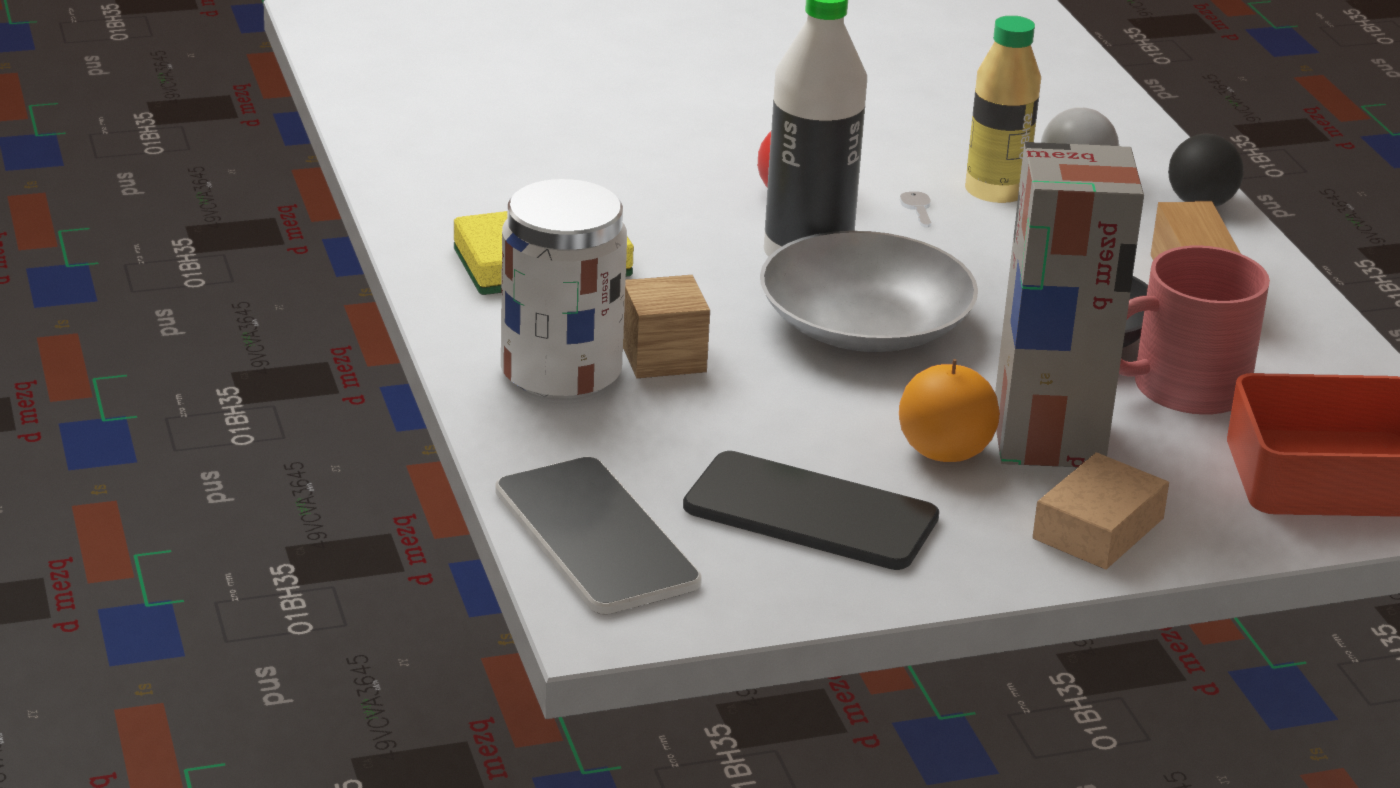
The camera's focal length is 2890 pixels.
Query: I want to know how far the spot at (x=225, y=33) is from the camera. I need it in feet.
Result: 14.1 feet
Query: For this image, is the camera closer to the spot at (x=111, y=68) or not, when compared with the bowl near (x=868, y=289)? (yes/no)
Result: No
Query: How far does the camera sit from the spot at (x=383, y=416)? I need it in feet.
Result: 11.2 feet
Query: Of the phone near (x=597, y=535) and the spot at (x=685, y=709), which is a longer way from the camera?
Result: The spot at (x=685, y=709)
Query: Work out which of the spot at (x=1249, y=170) and the block near (x=666, y=326) is closer to the camera.
Result: The block near (x=666, y=326)
Query: Of the spot at (x=149, y=755) and the spot at (x=927, y=287), is the latter farther from the camera? (yes/no)
Result: No
Query: The spot at (x=383, y=416) from the phone near (x=597, y=535), distance? I need it in feet.
Result: 5.4 feet
